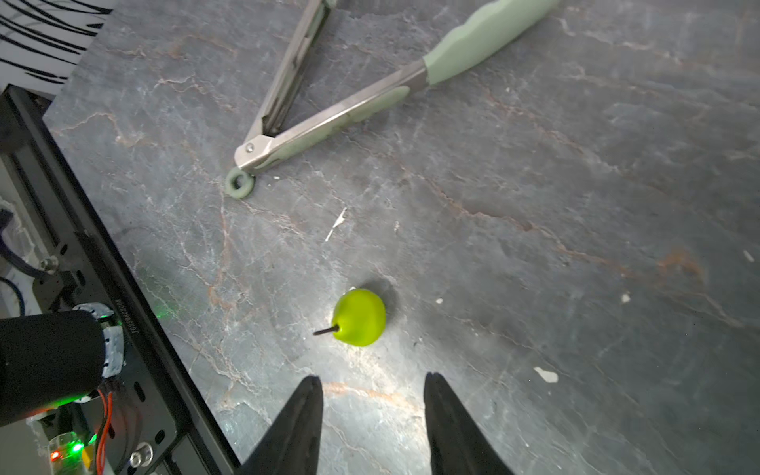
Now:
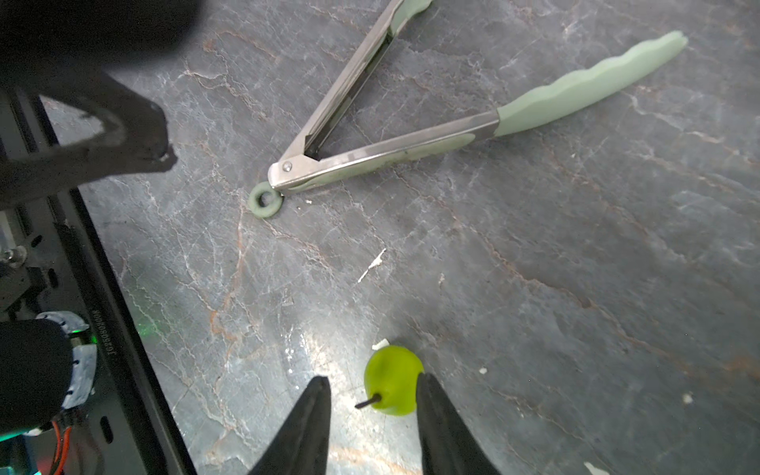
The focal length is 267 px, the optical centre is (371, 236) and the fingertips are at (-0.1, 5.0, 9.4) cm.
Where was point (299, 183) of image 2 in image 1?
[261, 160]
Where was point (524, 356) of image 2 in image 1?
[474, 282]
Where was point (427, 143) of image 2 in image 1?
[366, 102]
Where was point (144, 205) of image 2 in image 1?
[143, 206]
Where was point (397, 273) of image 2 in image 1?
[358, 228]
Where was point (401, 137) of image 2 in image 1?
[343, 101]
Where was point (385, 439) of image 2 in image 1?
[361, 371]
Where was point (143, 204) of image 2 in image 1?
[142, 205]
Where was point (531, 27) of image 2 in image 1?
out of view
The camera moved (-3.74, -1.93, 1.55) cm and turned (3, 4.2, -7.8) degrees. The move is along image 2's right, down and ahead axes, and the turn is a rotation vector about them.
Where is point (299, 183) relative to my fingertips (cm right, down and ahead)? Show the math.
In image 1: (261, 160)
Lens distortion: small
Without the rotation = (261, 160) rotated by (-3, -4.2, 7.8) degrees = (250, 157)
Shift in x = 250 - 299 = -49 px
Pixels from centre = 250 - 371 = -121 px
Depth = (focal length × move right - pixels from centre × move ahead) / shift = (267 × (-3.74) - (-121) × 1.55) / (-49) = (-998.58 - (-187.55)) / (-49) = -811.03 / (-49) = 16.6 cm
Right of the camera ≈ -4.5 cm
Down from the camera ≈ -3.1 cm
Offset = (right, down, depth) - fingertips = (-4.5, -3.1, 16.6) - (-0.1, 5.0, 9.4) = (-4.4, -8.1, 7.2) cm
Between the fingers? no
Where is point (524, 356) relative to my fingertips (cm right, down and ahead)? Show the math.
In image 1: (474, 282)
Lens distortion: small
Without the rotation = (474, 282) rotated by (-3, -4.2, 7.8) degrees = (445, 307)
Shift in x = 445 - 524 = -79 px
Pixels from centre = 445 - 371 = 74 px
Depth = (focal length × move right - pixels from centre × move ahead) / shift = (267 × (-3.74) - 74 × 1.55) / (-79) = (-998.58 - 114.7) / (-79) = -1113.28 / (-79) = 14.1 cm
Right of the camera ≈ 8.1 cm
Down from the camera ≈ 5.9 cm
Offset = (right, down, depth) - fingertips = (8.1, 5.9, 14.1) - (-0.1, 5.0, 9.4) = (8.2, 0.9, 4.7) cm
Between the fingers? no
